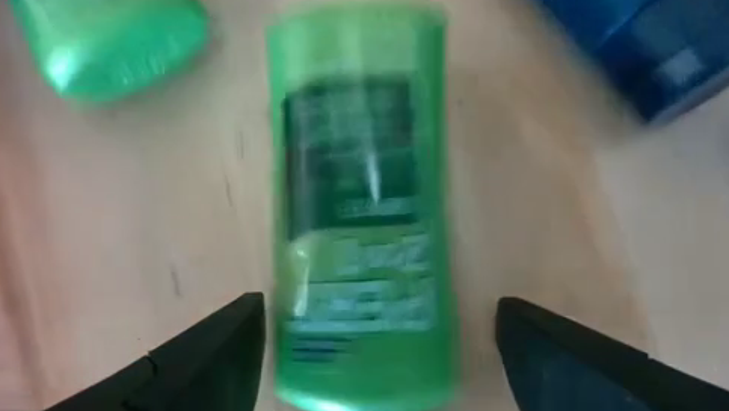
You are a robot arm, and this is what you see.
Which is nearer in depth, pixel 304,277 or pixel 180,284?
Pixel 304,277.

Depth-wise, which is further back, pixel 456,321 or the bright green packet @ 356,225?
Pixel 456,321.

I need to know which of pixel 116,375 and pixel 246,52 is farther from the camera.
Pixel 246,52.

Quick check: how far is the bright green packet @ 356,225 from pixel 669,290? A rough figure will do. Write numbers in words.
Eight centimetres.

is pixel 669,290 further away than 5 centimetres from cam
Answer yes or no.
Yes.

Please determine how far apart pixel 116,375 and pixel 246,52 are. A rough figure will do. Write numbers in words.
Eight centimetres.

